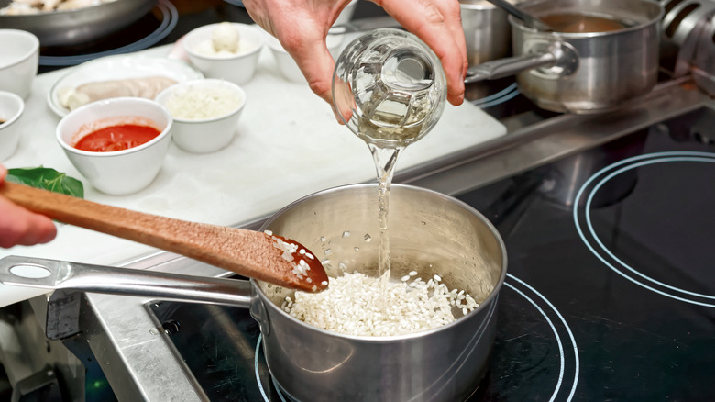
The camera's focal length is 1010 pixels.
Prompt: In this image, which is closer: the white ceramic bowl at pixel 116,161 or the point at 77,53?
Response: the white ceramic bowl at pixel 116,161

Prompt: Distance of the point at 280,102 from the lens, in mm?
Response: 931 mm

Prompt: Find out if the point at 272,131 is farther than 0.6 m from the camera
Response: yes

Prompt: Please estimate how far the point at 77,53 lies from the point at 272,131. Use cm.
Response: 26.4 cm

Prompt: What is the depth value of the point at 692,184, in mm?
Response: 814 mm

